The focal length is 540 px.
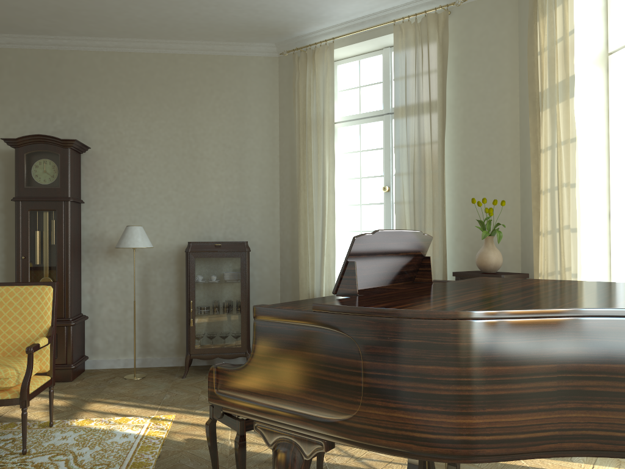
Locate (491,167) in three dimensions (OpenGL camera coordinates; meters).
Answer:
(1.54, 0.58, -4.68)

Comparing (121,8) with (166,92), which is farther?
(166,92)

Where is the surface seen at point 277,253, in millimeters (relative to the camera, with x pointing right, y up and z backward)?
(-401, -219, -6178)

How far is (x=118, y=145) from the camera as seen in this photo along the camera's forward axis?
5979 mm

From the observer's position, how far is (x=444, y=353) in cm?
160

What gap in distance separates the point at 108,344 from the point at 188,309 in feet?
3.76

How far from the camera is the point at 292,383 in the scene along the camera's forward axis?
1865mm

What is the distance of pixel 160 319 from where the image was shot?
6012mm

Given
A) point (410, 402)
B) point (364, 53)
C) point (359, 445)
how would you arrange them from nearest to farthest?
point (410, 402)
point (359, 445)
point (364, 53)

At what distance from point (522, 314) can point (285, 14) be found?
4.48m

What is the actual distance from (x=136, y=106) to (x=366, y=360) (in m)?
5.14

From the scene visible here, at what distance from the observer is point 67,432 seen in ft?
12.9

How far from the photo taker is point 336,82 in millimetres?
6064

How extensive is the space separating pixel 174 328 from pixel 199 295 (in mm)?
760

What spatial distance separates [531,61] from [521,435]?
3.17 metres

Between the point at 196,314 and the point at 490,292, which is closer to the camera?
the point at 490,292

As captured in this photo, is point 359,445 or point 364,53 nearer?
point 359,445

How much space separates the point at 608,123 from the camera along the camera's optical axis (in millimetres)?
3871

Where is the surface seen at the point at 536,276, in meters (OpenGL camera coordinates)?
(1.63, -0.31, -3.94)

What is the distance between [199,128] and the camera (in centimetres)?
609

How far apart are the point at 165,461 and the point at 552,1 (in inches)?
157

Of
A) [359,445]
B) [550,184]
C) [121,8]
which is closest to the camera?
[359,445]

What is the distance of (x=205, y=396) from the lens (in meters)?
4.86
